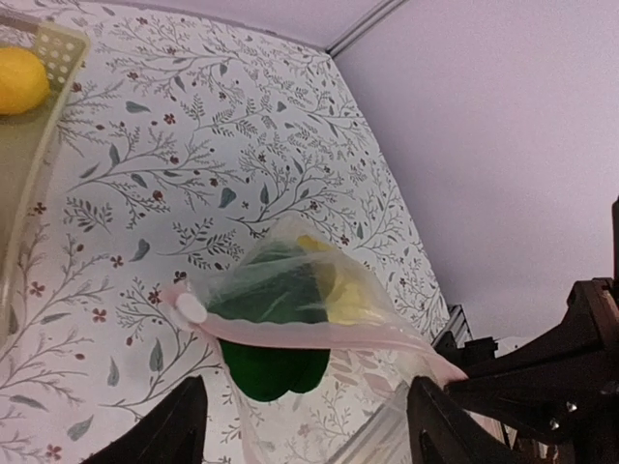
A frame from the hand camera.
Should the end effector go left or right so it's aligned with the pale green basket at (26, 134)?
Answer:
Left.
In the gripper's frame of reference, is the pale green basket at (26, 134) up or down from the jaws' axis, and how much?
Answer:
Up 7 centimetres.
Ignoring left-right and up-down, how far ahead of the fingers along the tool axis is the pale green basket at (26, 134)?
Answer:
19 centimetres.
